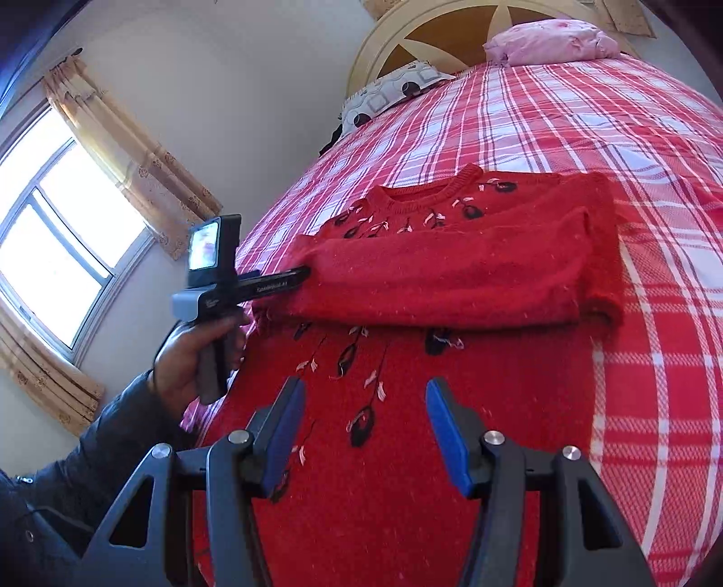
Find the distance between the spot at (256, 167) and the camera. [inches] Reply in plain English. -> That's 63.7 inches.
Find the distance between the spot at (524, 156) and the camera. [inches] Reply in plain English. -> That's 10.5 inches.
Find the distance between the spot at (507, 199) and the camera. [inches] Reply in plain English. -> That's 9.2 inches.
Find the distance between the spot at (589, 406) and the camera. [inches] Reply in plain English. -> That's 3.8 inches.
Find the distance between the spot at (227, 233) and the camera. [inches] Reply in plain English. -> That's 10.5 inches.
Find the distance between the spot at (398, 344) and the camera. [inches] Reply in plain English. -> That's 8.2 inches.
